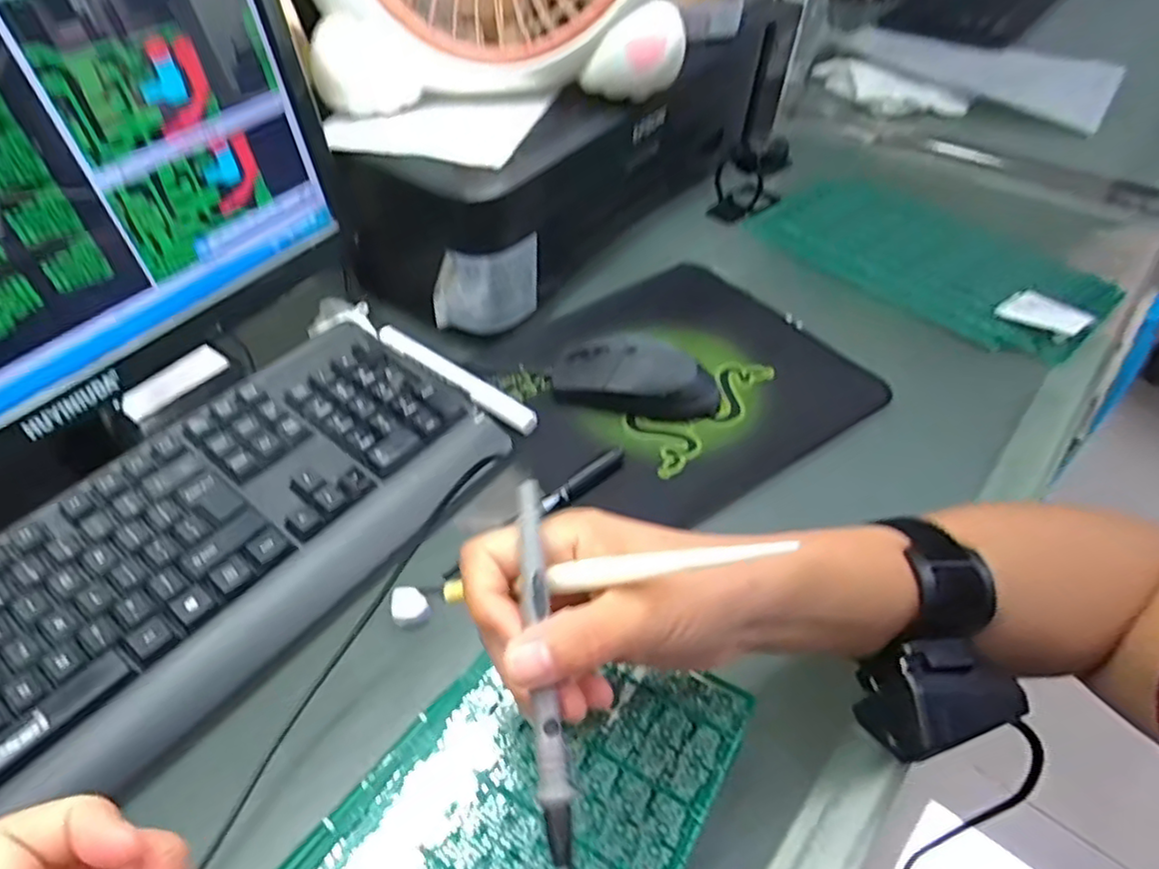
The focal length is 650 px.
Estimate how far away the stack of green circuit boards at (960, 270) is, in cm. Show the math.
Endpoints: (779, 202), (1088, 335)
Physical size ≈ 27.4 cm
Size in pixels = sqrt((1088 - 779)^2 + (335 - 202)^2) = 336 px
Distance from the camera = focal length * physical size / size in pixels = 650 * 27.4 / 336 = 53.0 cm
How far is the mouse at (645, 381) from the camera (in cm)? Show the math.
Endpoints: (550, 369), (720, 394)
Physical size ≈ 11.7 cm
Size in pixels = sqrt((720 - 550)^2 + (394 - 369)^2) = 172 px
Distance from the camera = focal length * physical size / size in pixels = 650 * 11.7 / 172 = 44.2 cm
